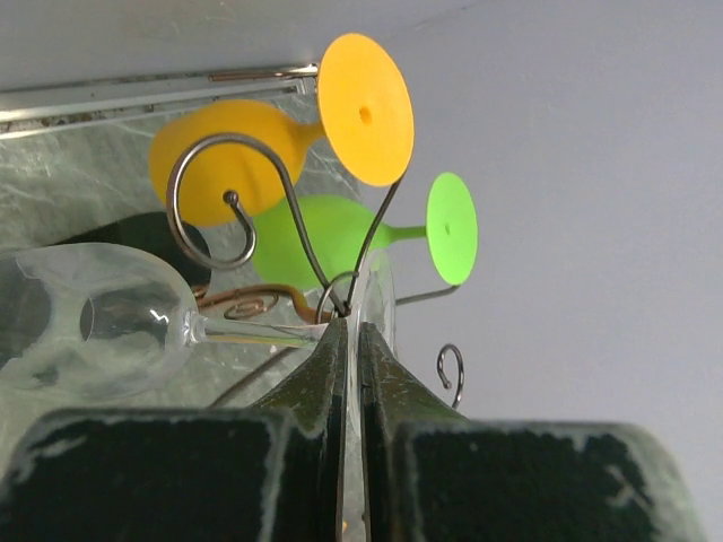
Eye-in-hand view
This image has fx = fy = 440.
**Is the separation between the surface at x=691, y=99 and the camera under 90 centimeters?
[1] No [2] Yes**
2

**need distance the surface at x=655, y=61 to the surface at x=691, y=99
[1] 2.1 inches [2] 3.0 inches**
1

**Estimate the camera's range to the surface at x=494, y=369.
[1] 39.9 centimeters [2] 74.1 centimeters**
2

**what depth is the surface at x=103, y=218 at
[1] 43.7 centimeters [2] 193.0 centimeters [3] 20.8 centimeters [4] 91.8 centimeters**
1

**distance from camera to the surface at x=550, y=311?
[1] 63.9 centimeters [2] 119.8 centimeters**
1

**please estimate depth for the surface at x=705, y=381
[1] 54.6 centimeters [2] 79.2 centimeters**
1

